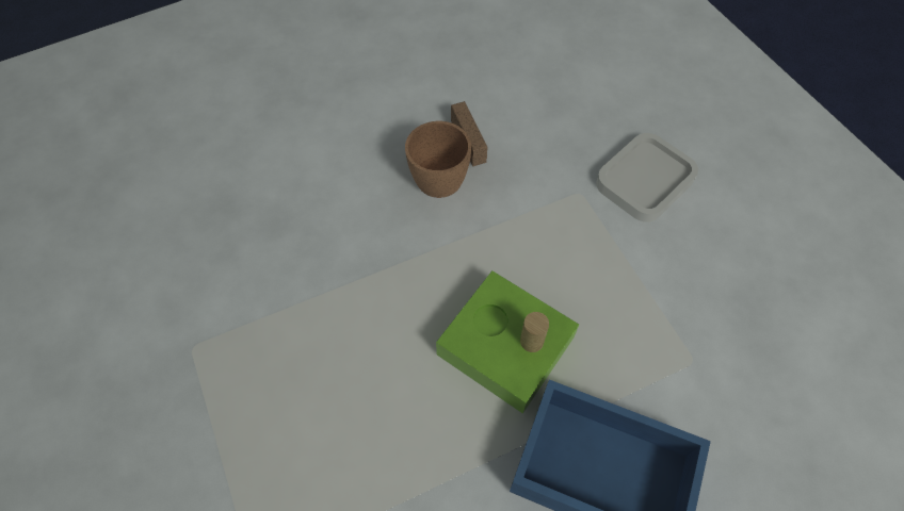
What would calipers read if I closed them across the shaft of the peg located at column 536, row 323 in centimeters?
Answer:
2
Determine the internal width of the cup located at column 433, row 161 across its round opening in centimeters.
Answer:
6
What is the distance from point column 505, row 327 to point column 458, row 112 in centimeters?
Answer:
25
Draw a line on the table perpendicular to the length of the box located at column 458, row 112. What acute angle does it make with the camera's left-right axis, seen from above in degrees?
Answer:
20
